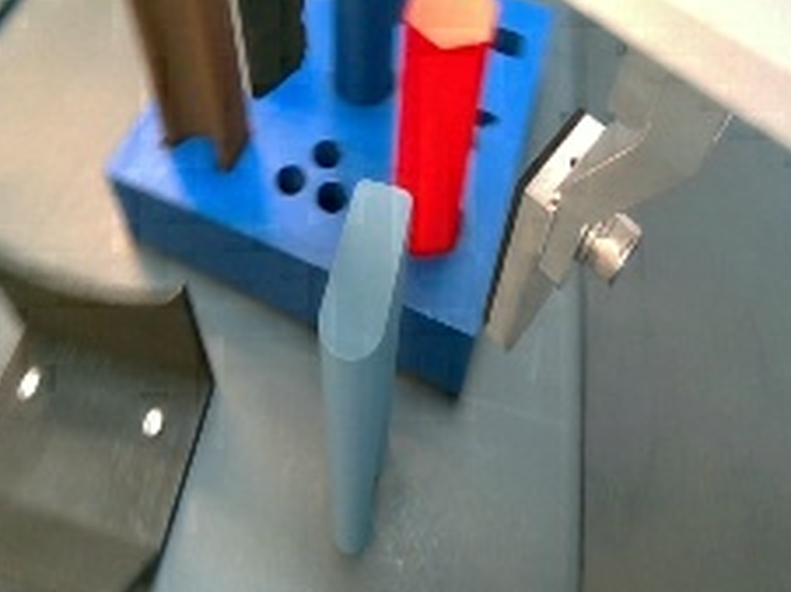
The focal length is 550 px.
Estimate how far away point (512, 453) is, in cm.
30.1
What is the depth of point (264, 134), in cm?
33.9
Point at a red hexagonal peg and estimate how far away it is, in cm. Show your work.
Position in the image: (449, 22)
Edges: (399, 108), (475, 121)
Span in pixels = √((475 − 399)² + (121 − 108)²) = 77 px
Real span ≈ 3.4 cm
Distance from the camera = focal length × real span / span in pixels = 550 × 3.4 / 77 = 24.3 cm
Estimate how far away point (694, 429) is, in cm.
25.3
